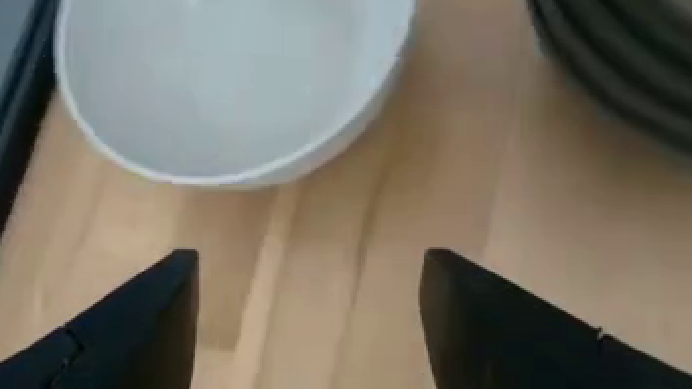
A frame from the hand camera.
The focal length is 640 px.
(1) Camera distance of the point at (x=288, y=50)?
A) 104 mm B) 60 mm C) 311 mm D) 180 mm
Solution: C) 311 mm
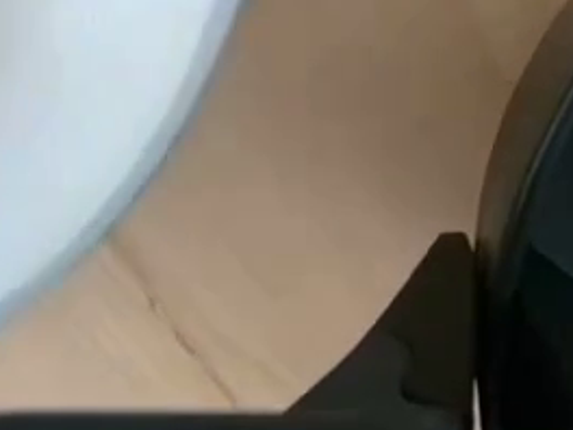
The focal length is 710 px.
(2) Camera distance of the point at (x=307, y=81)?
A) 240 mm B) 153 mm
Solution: B) 153 mm
